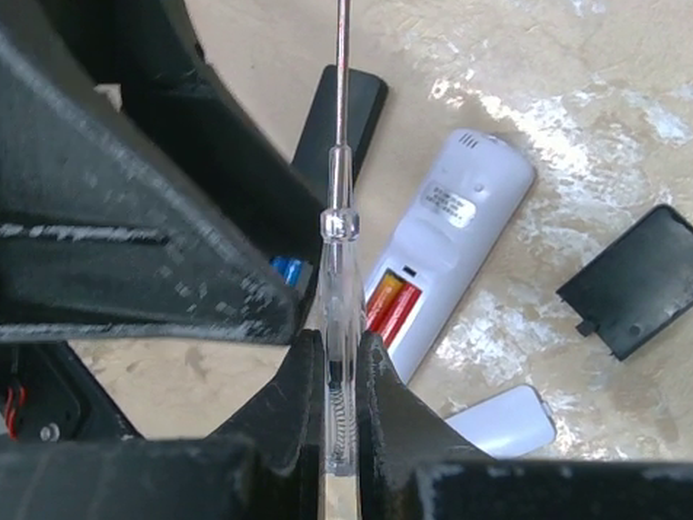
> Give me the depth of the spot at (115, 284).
12.6cm.
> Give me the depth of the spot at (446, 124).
28.4cm.
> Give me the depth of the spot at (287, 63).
33.7cm.
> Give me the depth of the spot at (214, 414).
34.6cm.
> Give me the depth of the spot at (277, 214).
18.6cm.
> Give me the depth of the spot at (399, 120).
29.7cm.
